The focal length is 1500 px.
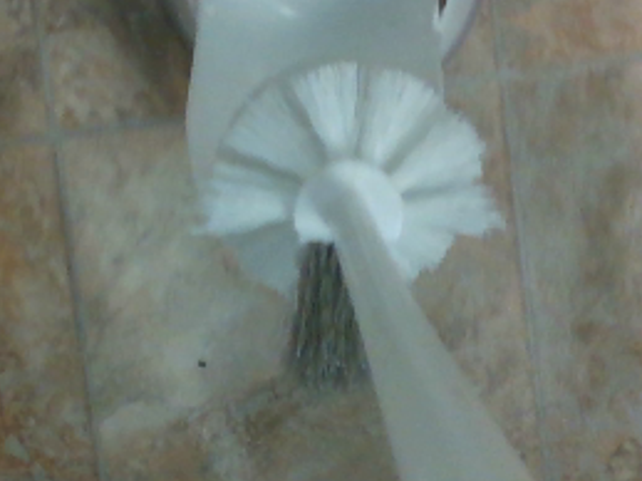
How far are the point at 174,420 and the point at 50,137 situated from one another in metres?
0.13

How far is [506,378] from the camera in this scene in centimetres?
63.0

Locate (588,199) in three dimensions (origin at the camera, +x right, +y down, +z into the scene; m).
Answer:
(0.107, -0.017, 0.621)

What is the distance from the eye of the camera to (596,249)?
0.62 meters

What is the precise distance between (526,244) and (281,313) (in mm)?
103

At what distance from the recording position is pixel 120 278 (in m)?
0.62

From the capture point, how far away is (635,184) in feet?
2.04

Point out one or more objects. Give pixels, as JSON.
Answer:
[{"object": "white toilet brush", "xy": [363, 177]}]

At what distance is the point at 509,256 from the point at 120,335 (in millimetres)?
163

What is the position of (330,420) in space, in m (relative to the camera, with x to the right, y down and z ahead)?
(0.004, 0.075, 0.630)

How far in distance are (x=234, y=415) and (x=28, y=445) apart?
8.8 centimetres

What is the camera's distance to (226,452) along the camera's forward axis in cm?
63.1

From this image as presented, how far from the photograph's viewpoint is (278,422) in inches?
24.78

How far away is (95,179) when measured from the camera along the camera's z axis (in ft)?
2.02

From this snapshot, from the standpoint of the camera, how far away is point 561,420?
0.63 metres
